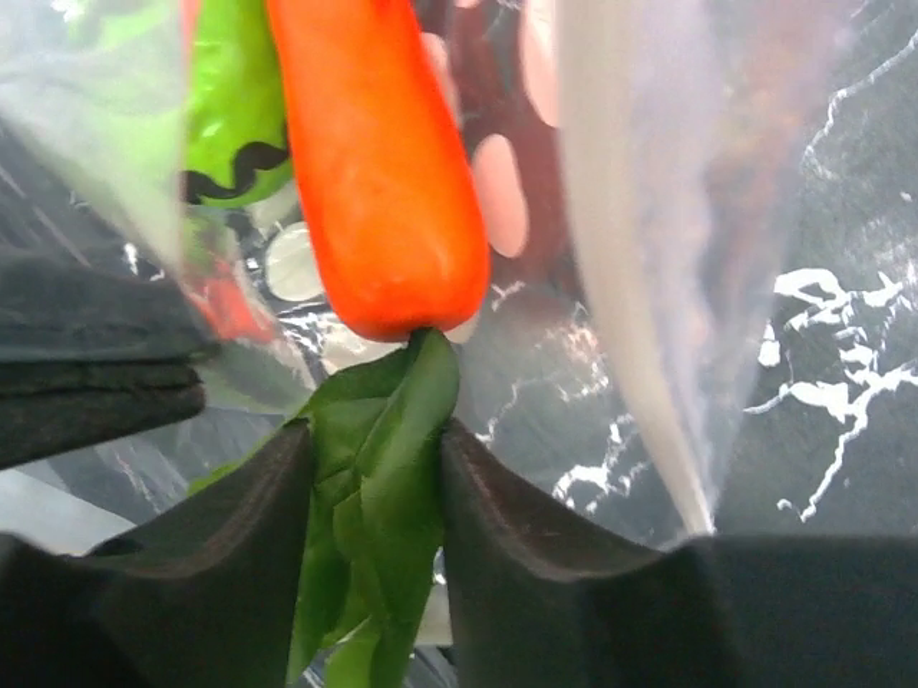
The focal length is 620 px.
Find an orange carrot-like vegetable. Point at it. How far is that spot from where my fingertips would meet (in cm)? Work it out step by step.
Where the fingertips would meet: pixel (371, 430), depth ≈ 14.9 cm
Orange carrot-like vegetable: pixel (376, 146), depth ≈ 14.9 cm
Ahead = object depth - fingertip depth = 14.9 - 14.9 = 0.0 cm
Right of the fingertips ≈ 0.1 cm
Down from the fingertips ≈ -6.8 cm
Distance = sqrt(ahead^2 + right^2 + down^2) = sqrt(0.0^2 + 0.1^2 + (-6.8)^2) = 6.8 cm
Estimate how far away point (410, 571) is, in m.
0.138
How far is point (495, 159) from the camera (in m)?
0.226
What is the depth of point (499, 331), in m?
0.246
